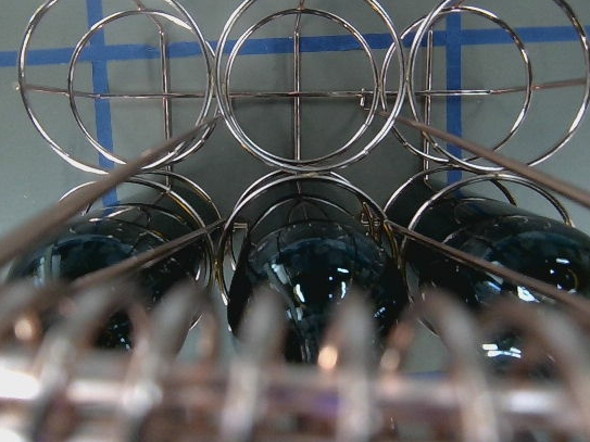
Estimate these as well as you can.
From the viewpoint of this shot, is the spot at pixel (x=1, y=405) under 8.6 inches away? Yes or no? Answer: Yes.
How far is the spot at pixel (x=473, y=315) from where the picture was taken? (in inches) Answer: 7.9
From this vantage point, how far off is the spot at pixel (x=97, y=253)? (in inches) Answer: 7.2
I wonder if the spot at pixel (x=434, y=392) is further away from the camera than the spot at pixel (x=233, y=175). Yes or no? Answer: No.
Does the spot at pixel (x=473, y=209) appear closer to the camera than the spot at pixel (x=528, y=280) in this picture? Yes or no? Answer: No.
Checking: how far is the spot at pixel (x=434, y=392) from the spot at pixel (x=528, y=280)? (in inches) Answer: 3.0
